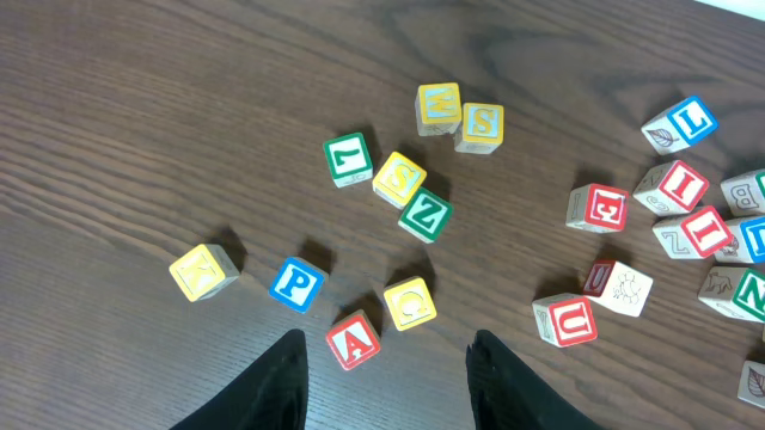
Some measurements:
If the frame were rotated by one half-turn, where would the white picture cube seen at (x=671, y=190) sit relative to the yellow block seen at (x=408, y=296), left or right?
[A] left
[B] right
[A]
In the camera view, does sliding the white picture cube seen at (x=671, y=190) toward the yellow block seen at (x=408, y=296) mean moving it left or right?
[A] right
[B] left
[B]
